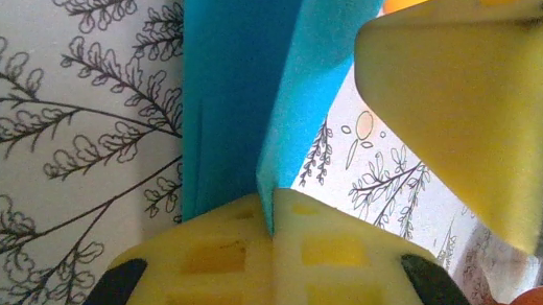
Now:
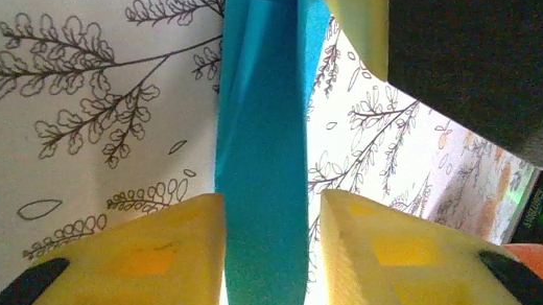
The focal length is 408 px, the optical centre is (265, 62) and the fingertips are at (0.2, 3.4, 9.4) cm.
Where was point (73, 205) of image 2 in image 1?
out of view
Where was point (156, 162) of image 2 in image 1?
out of view
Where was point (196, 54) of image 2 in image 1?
[148, 189]
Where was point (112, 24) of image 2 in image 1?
[27, 189]
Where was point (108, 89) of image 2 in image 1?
[31, 267]
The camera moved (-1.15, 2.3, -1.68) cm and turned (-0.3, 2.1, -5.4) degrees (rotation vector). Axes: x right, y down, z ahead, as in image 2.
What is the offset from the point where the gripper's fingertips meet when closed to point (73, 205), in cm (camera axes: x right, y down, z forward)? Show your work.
Same point in image 1: out of view, so can't triangulate
Depth ≈ 7.8 cm
Right of the camera = (x - centre x) × depth / focal length = (73 - 265) × 7.8 / 408 = -3.7 cm
Down from the camera = (y - centre y) × depth / focal length = (205 - 62) × 7.8 / 408 = 2.7 cm
Offset = (right, down, depth) - fingertips = (-3.7, 2.7, 7.8) - (0.2, 3.4, 9.4) = (-3.9, -0.7, -1.6) cm
Between the fingers? maybe
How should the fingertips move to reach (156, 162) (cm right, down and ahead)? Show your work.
Same point in image 1: out of view, so can't triangulate
Depth ≈ 8.9 cm
Right of the camera = (x - centre x) × depth / focal length = (156 - 265) × 8.9 / 408 = -2.4 cm
Down from the camera = (y - centre y) × depth / focal length = (162 - 62) × 8.9 / 408 = 2.2 cm
Offset = (right, down, depth) - fingertips = (-2.4, 2.2, 8.9) - (0.2, 3.4, 9.4) = (-2.6, -1.2, -0.5) cm
Between the fingers? maybe
